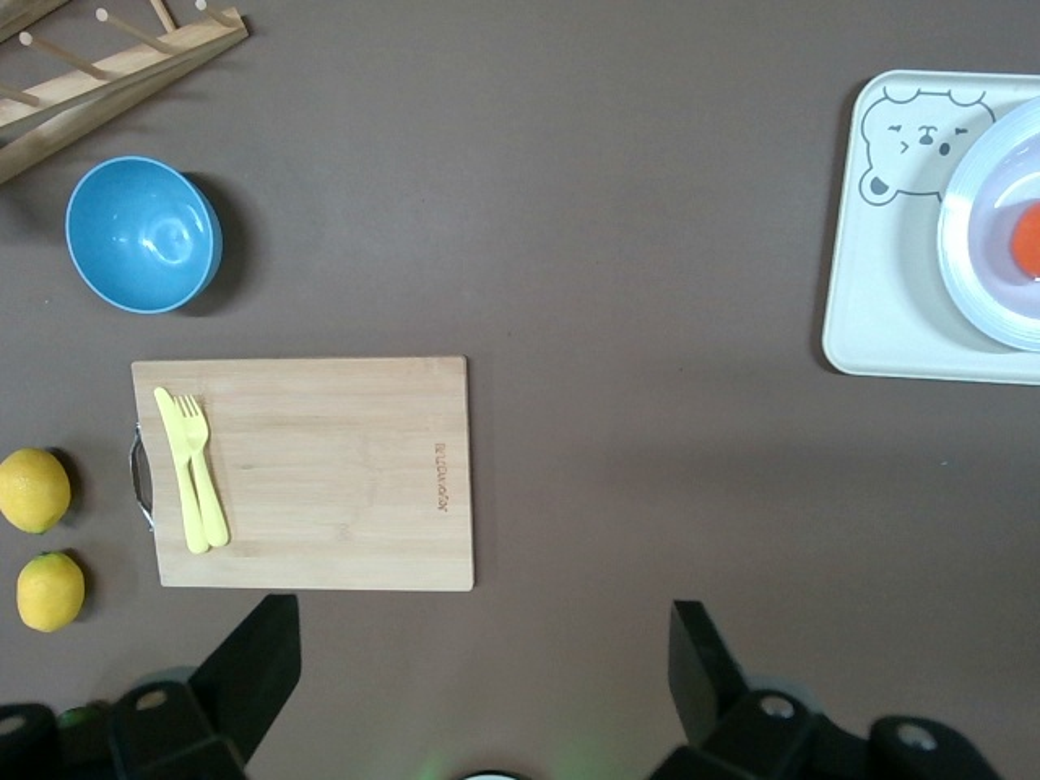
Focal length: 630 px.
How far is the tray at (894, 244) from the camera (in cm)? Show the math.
Real span ≈ 26.8 cm
Opposite edges: (930, 377), (944, 74)
Span in the image = √((944 − 930)² + (377 − 74)²) = 303 px
Distance from the camera = focal length × real span ÷ span in the image = 630 × 26.8 ÷ 303 = 55.7 cm
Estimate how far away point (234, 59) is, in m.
0.570
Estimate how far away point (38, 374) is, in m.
0.630
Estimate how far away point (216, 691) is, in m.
0.114
